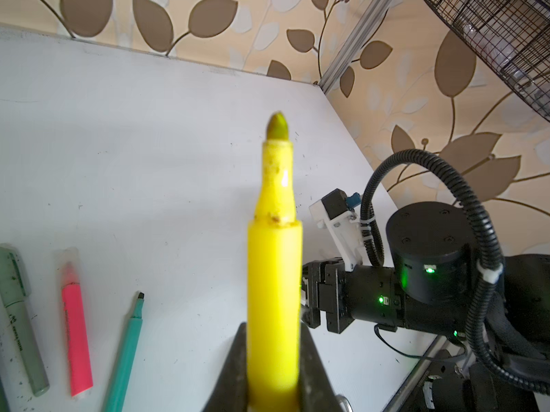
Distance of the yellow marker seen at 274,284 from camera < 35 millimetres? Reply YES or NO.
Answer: NO
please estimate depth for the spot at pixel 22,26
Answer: About 372 millimetres
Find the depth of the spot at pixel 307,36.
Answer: About 637 millimetres
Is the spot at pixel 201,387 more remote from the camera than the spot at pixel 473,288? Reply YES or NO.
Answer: YES
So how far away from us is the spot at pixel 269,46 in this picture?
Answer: About 607 millimetres
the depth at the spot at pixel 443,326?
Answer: About 199 millimetres
